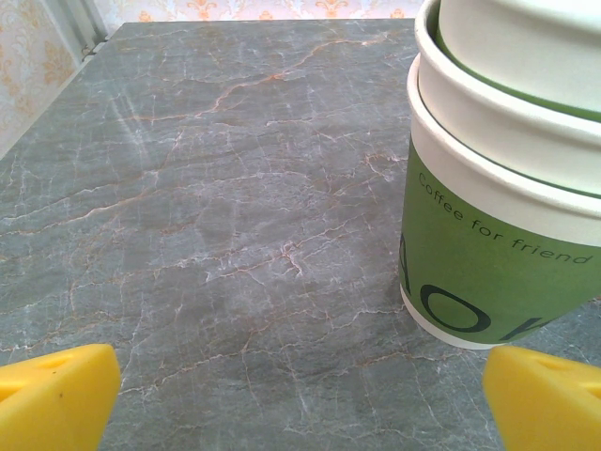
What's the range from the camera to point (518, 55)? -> Somewhere near 69 mm.
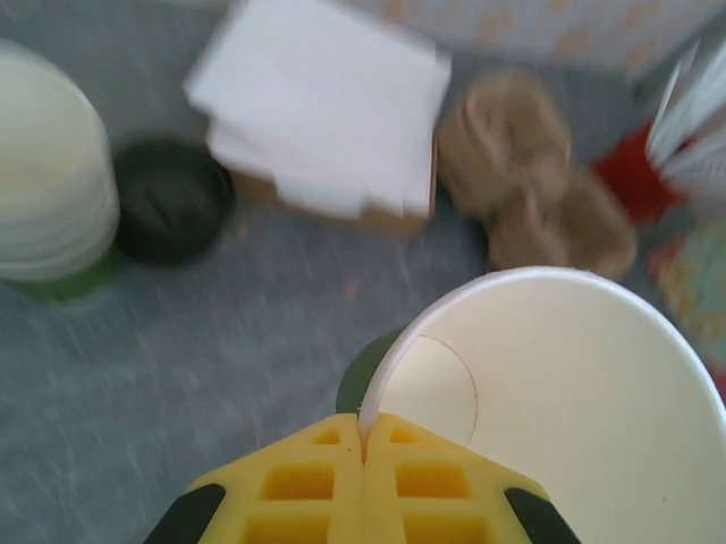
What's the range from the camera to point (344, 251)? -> Somewhere near 431 mm.
